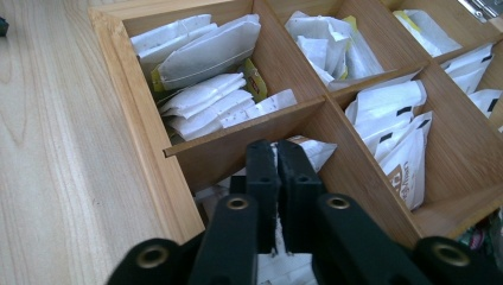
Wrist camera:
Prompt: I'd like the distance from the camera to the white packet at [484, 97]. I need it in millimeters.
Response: Approximately 168 millimeters

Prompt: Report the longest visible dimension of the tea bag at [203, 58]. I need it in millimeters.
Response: Approximately 56 millimeters

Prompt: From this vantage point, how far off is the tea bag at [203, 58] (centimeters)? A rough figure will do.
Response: Approximately 13 centimeters

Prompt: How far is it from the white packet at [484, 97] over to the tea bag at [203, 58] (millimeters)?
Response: Approximately 182 millimeters

